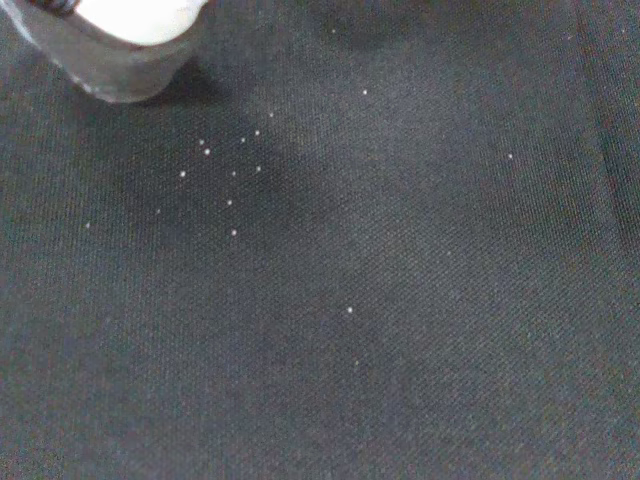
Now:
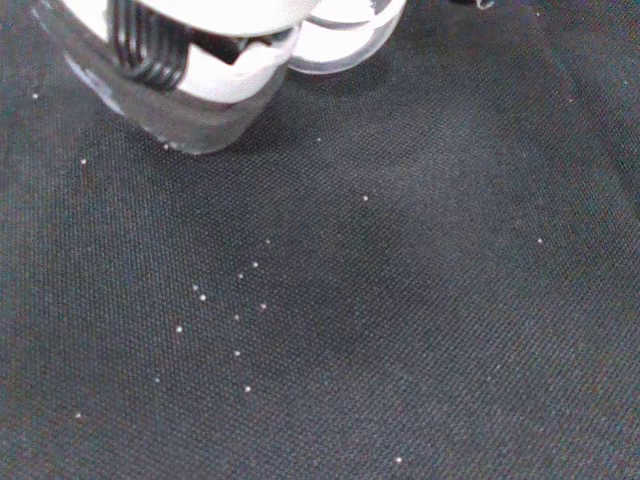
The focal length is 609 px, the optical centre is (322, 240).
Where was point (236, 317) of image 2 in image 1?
[233, 175]
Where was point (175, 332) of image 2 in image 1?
[178, 177]
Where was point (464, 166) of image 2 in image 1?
[459, 82]
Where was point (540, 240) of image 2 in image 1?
[512, 159]
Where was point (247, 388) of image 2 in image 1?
[233, 234]
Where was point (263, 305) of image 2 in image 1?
[258, 169]
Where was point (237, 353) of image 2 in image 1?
[229, 204]
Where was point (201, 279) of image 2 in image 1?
[207, 137]
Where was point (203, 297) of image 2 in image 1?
[207, 153]
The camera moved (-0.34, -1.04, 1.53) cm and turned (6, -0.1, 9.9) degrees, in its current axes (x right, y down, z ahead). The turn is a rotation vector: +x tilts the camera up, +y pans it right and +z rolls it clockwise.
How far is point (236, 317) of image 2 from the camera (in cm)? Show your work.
Same point in image 1: (233, 175)
Lens distortion: small
Without the rotation = (233, 175) rotated by (-6, 0.1, -9.9) degrees = (230, 255)
Shift in y = 255 - 317 = -62 px
Pixels from centre = 255 - 240 = 15 px
Depth = (focal length * move down - pixels from centre * move ahead) / shift = (609 * (-1.04) - 15 * 1.53) / (-62) = (-633.36 - 22.95) / (-62) = -656.31 / (-62) = 10.6 cm
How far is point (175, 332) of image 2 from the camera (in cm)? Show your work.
Same point in image 1: (178, 177)
Lens distortion: small
Without the rotation = (178, 177) rotated by (-6, 0.1, -9.9) degrees = (176, 266)
Shift in y = 266 - 332 = -66 px
Pixels from centre = 266 - 240 = 26 px
Depth = (focal length * move down - pixels from centre * move ahead) / shift = (609 * (-1.04) - 26 * 1.53) / (-66) = (-633.36 - 39.78) / (-66) = -673.14 / (-66) = 10.2 cm
